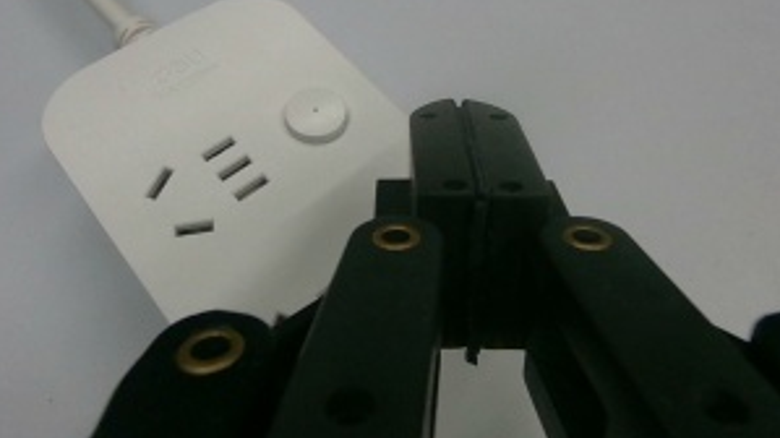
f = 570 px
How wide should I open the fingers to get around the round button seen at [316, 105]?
1.4cm.
